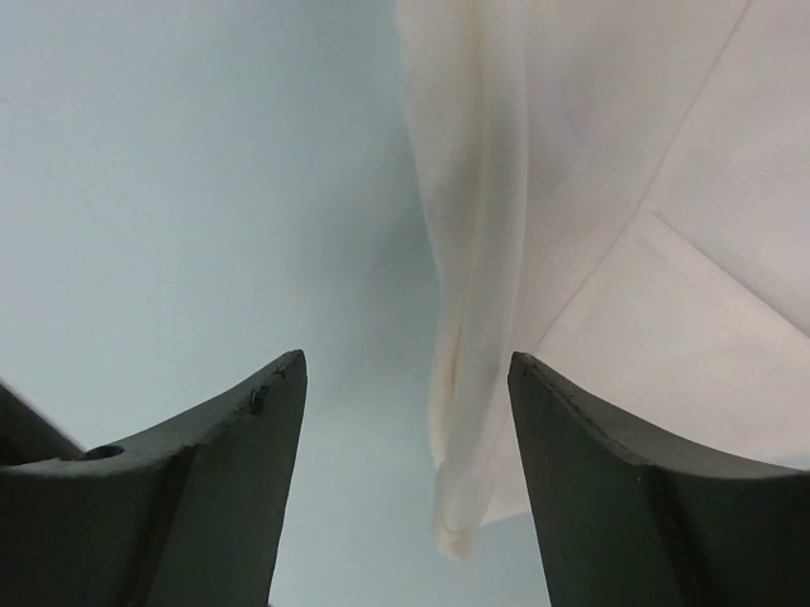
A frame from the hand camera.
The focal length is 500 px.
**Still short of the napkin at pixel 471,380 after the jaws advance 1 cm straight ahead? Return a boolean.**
true

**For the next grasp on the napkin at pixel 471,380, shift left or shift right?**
Going by the photo, right.

